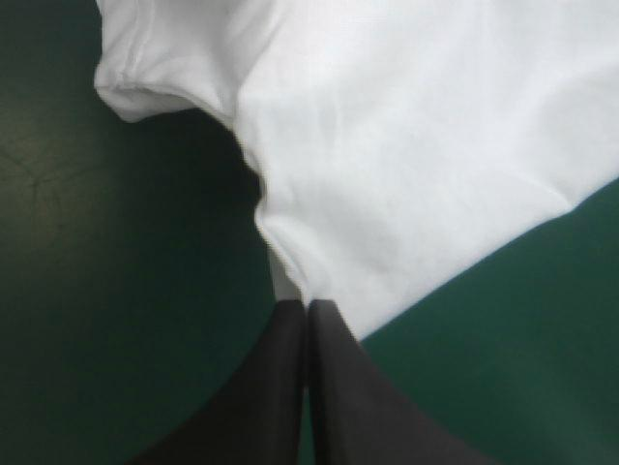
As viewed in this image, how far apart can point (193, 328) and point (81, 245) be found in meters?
0.058

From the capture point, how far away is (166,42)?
15.9 centimetres

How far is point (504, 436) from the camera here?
0.816 feet

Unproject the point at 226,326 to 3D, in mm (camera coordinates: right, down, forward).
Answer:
(-35, 52, 210)

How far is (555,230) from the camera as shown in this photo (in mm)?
219

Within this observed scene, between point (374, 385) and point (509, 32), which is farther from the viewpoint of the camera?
point (509, 32)

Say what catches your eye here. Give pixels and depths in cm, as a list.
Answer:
- T-shirt [405, 165]: 18.9 cm

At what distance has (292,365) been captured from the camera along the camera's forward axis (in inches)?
3.49

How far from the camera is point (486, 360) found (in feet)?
0.769

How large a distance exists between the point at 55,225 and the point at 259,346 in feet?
0.429

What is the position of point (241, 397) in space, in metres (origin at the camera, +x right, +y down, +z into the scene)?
(-0.010, 0.030, 0.075)

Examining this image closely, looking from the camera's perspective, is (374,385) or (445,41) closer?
(374,385)

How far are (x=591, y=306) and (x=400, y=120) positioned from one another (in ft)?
0.453

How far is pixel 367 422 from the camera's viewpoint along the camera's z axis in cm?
6.8

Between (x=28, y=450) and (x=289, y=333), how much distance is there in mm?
184

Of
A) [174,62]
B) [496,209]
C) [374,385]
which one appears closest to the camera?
[374,385]

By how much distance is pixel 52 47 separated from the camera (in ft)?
0.556

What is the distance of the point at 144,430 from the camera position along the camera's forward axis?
219mm
